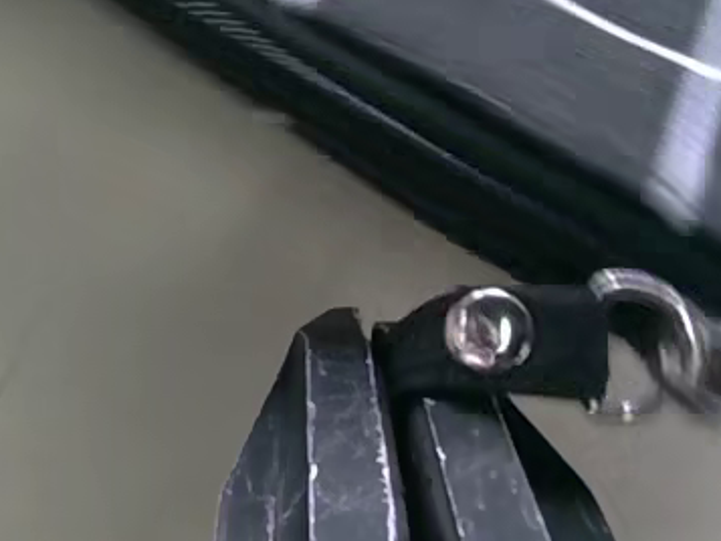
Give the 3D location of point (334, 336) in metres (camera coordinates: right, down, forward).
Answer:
(-0.003, 0.007, 0.080)

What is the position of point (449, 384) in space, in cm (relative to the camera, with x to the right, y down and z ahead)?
(0.8, 1.0, 7.2)

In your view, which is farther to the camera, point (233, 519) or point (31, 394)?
point (31, 394)

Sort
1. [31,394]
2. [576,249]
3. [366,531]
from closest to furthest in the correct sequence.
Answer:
[366,531]
[576,249]
[31,394]

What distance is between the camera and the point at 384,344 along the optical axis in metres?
0.079

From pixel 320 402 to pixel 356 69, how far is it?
0.038m

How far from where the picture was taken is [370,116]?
9.0 cm

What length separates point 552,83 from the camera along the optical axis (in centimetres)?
8.8

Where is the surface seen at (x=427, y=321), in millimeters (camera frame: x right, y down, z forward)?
(6, 5, 74)

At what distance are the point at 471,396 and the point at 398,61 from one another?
3.7cm

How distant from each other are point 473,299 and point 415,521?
19mm

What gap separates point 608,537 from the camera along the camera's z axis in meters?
0.065

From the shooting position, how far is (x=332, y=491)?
6.3 cm

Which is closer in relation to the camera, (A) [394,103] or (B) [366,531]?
(B) [366,531]

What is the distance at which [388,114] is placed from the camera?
0.289 feet

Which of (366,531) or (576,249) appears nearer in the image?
(366,531)

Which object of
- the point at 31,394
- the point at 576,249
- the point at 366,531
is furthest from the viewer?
the point at 31,394

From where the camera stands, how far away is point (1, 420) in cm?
11.3

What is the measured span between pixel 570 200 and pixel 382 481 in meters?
0.035

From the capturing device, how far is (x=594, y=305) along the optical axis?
7.0 centimetres

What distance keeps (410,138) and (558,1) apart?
32mm

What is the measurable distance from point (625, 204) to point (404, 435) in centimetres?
3.2

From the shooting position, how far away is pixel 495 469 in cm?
6.7
